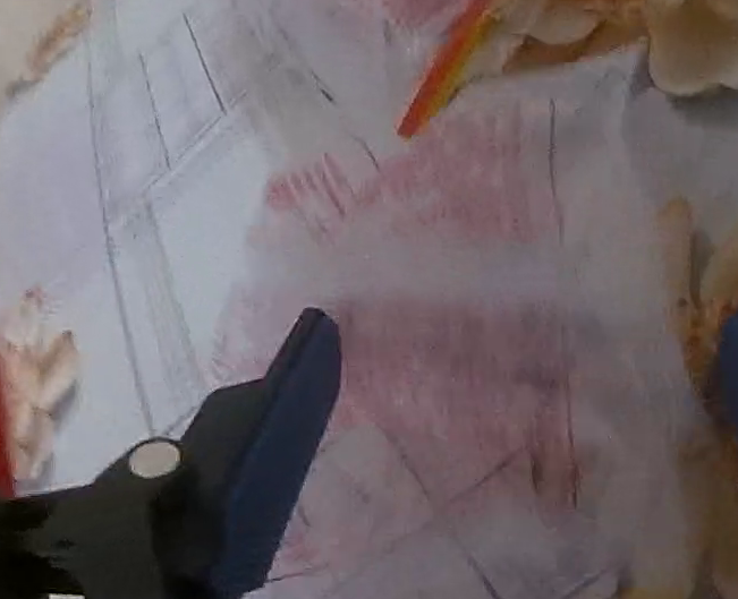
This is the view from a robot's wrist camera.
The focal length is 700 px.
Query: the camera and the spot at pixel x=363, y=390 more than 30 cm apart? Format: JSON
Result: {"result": false}
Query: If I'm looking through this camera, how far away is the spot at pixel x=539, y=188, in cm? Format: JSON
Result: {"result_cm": 14}
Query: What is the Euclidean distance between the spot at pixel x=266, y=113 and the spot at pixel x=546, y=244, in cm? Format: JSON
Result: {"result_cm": 11}
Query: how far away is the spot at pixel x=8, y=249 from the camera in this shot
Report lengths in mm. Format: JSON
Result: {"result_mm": 276}
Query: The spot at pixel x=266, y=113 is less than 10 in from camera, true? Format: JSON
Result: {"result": true}
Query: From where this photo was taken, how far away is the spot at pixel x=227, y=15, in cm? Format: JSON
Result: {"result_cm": 26}
